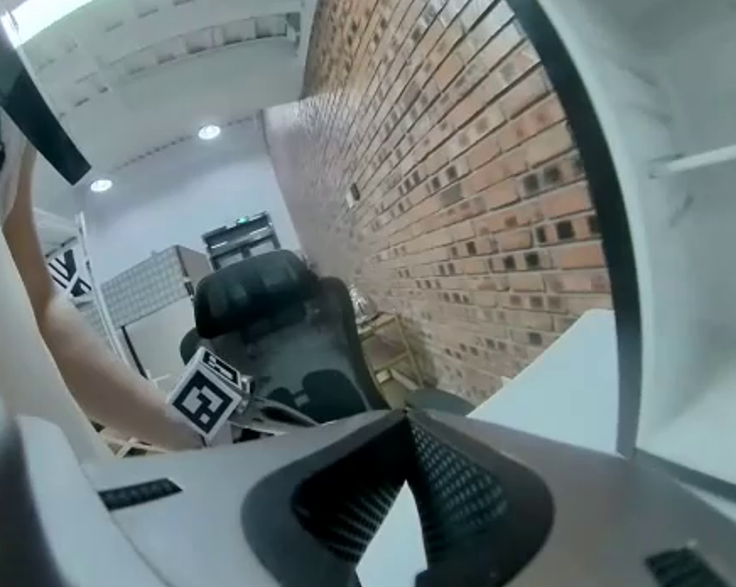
- What's nearer the camera in this picture, the spot at pixel (x=387, y=247) or the spot at pixel (x=488, y=368)?
= spot at pixel (x=488, y=368)
- What's nearer the camera in this picture, the spot at pixel (x=221, y=156) or the spot at pixel (x=243, y=93)?
= spot at pixel (x=243, y=93)
- What's nearer the camera in this picture, the spot at pixel (x=392, y=172) or the spot at pixel (x=487, y=446)?
= spot at pixel (x=487, y=446)
